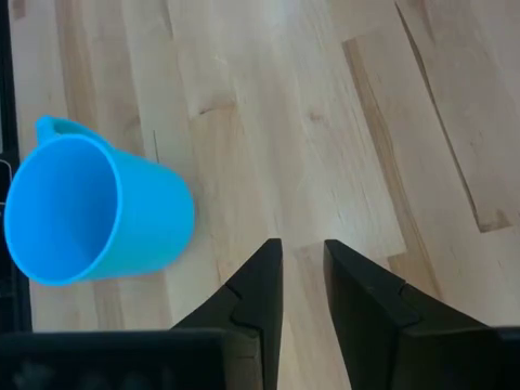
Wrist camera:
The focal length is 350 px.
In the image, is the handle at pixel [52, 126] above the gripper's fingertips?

yes

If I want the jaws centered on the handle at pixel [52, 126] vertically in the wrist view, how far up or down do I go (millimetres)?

up: 18 mm

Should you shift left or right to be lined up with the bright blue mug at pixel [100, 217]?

left

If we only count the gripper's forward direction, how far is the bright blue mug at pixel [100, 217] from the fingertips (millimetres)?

145 mm

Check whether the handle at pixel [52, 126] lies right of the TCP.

no

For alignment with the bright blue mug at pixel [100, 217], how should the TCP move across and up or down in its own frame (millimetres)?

left: 144 mm, down: 53 mm

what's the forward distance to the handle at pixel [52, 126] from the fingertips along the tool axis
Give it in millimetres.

132 mm

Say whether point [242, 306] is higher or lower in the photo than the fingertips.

lower

